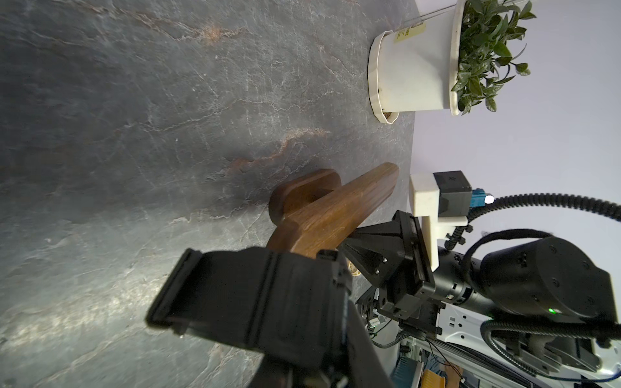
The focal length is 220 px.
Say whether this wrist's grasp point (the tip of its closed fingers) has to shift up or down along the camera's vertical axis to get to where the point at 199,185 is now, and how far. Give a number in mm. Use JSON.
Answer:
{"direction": "up", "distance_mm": 55}

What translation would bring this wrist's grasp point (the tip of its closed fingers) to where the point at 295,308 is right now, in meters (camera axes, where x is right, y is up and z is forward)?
(-0.005, 0.017, -0.029)

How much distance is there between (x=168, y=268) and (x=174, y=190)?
0.056 m

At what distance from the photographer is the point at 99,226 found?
0.134 m

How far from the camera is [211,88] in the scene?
0.591 feet

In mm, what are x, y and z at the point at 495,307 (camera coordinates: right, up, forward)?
(173, -103, 206)

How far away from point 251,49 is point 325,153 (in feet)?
0.513

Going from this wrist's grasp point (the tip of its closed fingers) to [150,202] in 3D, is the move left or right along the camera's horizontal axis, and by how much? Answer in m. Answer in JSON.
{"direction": "left", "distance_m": 0.115}

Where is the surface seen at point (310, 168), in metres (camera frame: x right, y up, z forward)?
(-0.004, 0.029, 0.296)

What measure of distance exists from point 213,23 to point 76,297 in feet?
0.660

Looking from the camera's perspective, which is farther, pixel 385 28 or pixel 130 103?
pixel 385 28

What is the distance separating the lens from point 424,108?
0.411m

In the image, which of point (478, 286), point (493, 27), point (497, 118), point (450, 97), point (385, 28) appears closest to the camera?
point (478, 286)

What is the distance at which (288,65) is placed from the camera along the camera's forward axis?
0.811ft

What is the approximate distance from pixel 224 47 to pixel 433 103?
0.350 m

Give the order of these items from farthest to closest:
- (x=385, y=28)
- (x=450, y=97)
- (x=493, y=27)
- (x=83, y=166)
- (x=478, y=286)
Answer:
(x=385, y=28), (x=450, y=97), (x=493, y=27), (x=478, y=286), (x=83, y=166)

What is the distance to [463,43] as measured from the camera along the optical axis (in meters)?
0.318

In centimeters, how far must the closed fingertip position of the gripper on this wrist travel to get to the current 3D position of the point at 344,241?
14.0

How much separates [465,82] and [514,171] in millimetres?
484

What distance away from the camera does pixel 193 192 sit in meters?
0.177

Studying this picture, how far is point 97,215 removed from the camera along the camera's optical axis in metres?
0.133

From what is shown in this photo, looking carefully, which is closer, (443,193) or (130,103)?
(130,103)

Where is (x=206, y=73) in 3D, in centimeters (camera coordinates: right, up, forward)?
(-8.6, 8.9, 17.5)

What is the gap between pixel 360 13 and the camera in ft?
1.194

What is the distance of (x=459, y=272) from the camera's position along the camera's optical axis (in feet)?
0.716

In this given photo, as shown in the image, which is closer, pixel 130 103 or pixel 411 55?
pixel 130 103

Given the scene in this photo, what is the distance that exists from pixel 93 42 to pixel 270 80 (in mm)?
134
